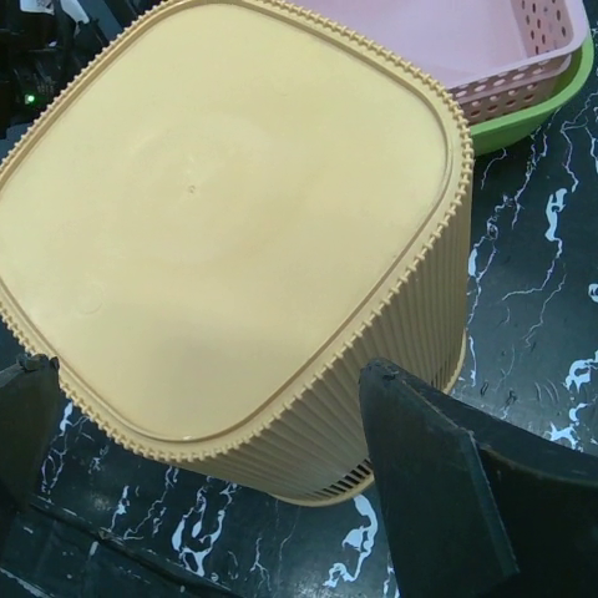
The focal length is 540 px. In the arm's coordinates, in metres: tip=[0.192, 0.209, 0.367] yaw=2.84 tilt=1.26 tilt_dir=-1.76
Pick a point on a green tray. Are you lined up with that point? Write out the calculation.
Green tray: at (512, 127)
Where the gripper would land if lowered vertically: (262, 405)
Error right in the picture ≈ 0.159 m
Error up in the picture ≈ 0.255 m
Picture right, in the arm's axes = (cos(yaw), sin(yaw)) = (cos(2.84), sin(2.84)) = (-0.955, 0.297)
Picture up, in the arm's axes = (-sin(yaw), cos(yaw)) = (-0.297, -0.955)
Move = error right * picture right + error up * picture up = 0.159 * (-0.955, 0.297) + 0.255 * (-0.297, -0.955) = (-0.228, -0.196) m
Goal = tip + move = (0.192, 0.209) + (-0.228, -0.196) = (-0.036, 0.013) m
Distance to move = sqrt((-0.228)^2 + (-0.196)^2) = 0.301 m
Lined up (within 0.02 m)? 0.301 >= 0.02, so no
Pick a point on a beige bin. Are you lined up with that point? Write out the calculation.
Beige bin: at (222, 224)
Where the gripper would land if lowered vertically: (262, 405)
Error right in the picture ≈ -0.015 m
Error up in the picture ≈ 0.077 m
Picture right, in the arm's axes = (cos(yaw), sin(yaw)) = (cos(2.84), sin(2.84)) = (-0.955, 0.297)
Picture up, in the arm's axes = (-sin(yaw), cos(yaw)) = (-0.297, -0.955)
Move = error right * picture right + error up * picture up = -0.015 * (-0.955, 0.297) + 0.077 * (-0.297, -0.955) = (-0.009, -0.078) m
Goal = tip + move = (0.192, 0.209) + (-0.009, -0.078) = (0.183, 0.131) m
Distance to move = sqrt((-0.009)^2 + (-0.078)^2) = 0.079 m
Lined up (within 0.02 m)? 0.079 >= 0.02, so no
